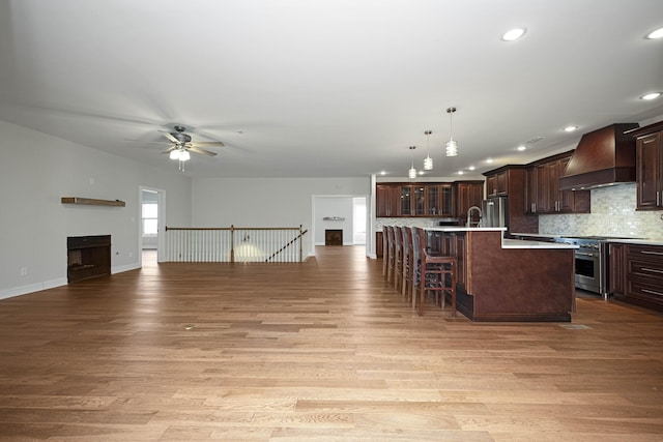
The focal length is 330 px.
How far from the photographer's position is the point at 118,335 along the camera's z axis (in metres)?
3.04

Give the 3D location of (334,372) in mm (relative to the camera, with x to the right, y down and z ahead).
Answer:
(18, 1068, 2309)

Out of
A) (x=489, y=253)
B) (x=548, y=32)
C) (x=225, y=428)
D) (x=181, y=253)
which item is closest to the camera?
(x=225, y=428)

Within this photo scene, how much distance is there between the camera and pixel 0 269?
4.50 metres

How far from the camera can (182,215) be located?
10016 mm

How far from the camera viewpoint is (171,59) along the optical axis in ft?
9.20

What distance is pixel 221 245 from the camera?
9586mm

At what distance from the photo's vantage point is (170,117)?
430cm

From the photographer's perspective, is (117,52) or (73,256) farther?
(73,256)

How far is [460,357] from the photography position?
2547mm

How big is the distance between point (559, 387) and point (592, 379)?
0.31 meters

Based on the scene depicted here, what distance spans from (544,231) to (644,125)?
286 cm

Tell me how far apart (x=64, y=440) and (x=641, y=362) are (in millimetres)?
3732

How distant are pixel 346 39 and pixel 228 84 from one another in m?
1.42

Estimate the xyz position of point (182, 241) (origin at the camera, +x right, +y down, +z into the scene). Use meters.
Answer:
(-4.11, 0.57, 9.03)

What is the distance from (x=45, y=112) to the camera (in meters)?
4.12

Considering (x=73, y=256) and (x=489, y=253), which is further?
(x=73, y=256)

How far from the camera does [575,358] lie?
8.27ft

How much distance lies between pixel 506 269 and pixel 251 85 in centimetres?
331

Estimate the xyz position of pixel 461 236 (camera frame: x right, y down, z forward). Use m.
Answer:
(1.49, 0.18, 3.74)

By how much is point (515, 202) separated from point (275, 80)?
5821 mm

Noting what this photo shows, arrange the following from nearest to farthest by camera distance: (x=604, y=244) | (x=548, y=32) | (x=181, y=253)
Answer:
(x=548, y=32), (x=604, y=244), (x=181, y=253)

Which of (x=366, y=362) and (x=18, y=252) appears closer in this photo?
(x=366, y=362)
